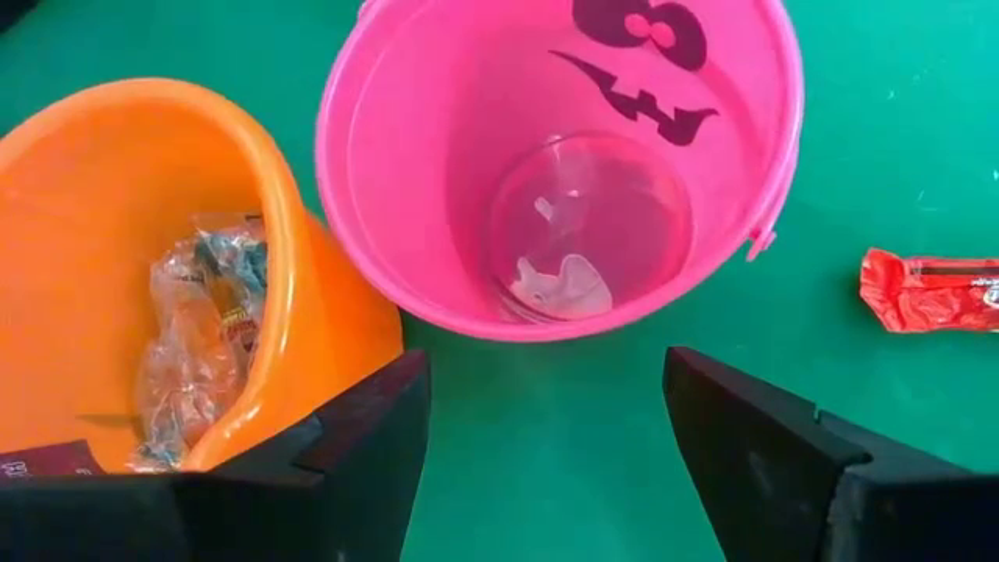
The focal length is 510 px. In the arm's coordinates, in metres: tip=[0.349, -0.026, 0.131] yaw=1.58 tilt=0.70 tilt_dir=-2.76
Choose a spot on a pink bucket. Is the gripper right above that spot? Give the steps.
Pink bucket: pixel (562, 156)
Spot straight below the gripper: (616, 401)
Gap right in the picture ≈ -0.021 m
Gap up in the picture ≈ 0.127 m
Picture right, in the arm's axes = (cos(yaw), sin(yaw)) = (cos(1.58), sin(1.58)) = (-0.009, 1.000)
Picture up, in the arm's axes = (-sin(yaw), cos(yaw)) = (-1.000, -0.009)
Move = gap right × picture right + gap up × picture up = -0.021 × (-0.009, 1.000) + 0.127 × (-1.000, -0.009) = (-0.127, -0.022) m
Goal = tip + move = (0.349, -0.026) + (-0.127, -0.022) = (0.222, -0.048) m
Length of the move = √((-0.127)² + (-0.022)²) = 0.129 m
Lined up (within 0.02 m)? 0.129 ≥ 0.02, so no
